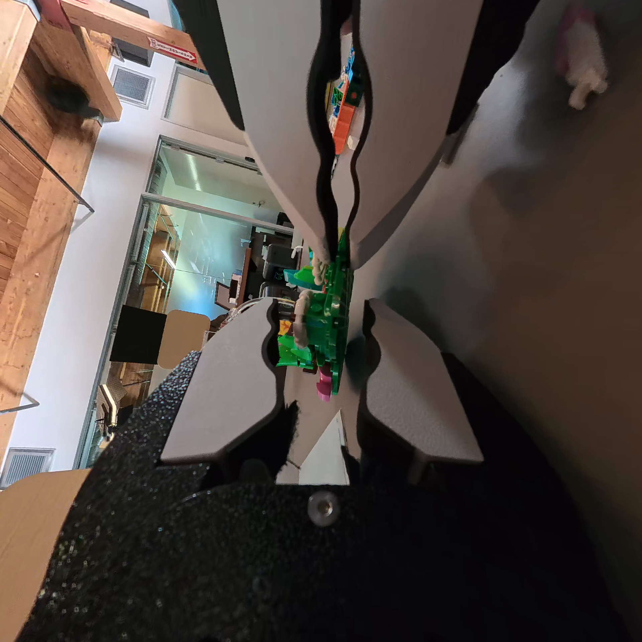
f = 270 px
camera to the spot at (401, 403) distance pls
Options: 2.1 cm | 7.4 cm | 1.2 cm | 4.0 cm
7.4 cm
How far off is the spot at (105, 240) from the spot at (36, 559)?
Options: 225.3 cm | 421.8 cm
421.8 cm
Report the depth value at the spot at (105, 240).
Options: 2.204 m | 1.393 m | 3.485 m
3.485 m
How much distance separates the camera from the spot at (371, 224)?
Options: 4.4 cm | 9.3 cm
9.3 cm
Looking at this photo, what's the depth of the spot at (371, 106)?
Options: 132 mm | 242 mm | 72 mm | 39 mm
72 mm
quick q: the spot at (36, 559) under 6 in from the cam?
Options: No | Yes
No
